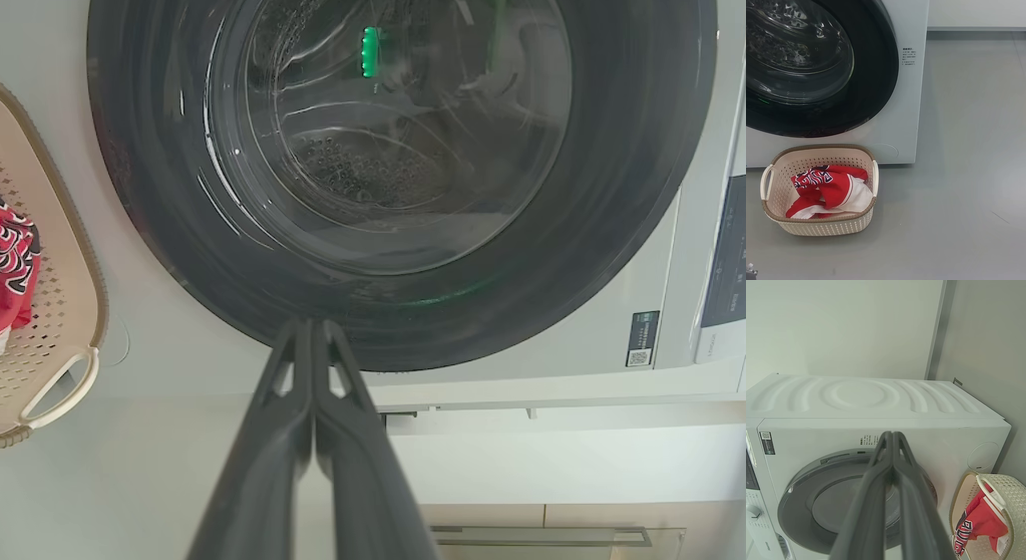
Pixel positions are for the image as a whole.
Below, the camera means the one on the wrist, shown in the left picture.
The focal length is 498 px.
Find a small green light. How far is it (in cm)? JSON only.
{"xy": [370, 52], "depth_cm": 42.1}
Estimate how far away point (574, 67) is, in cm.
36.0
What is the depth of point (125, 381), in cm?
57.2
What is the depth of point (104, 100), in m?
0.393
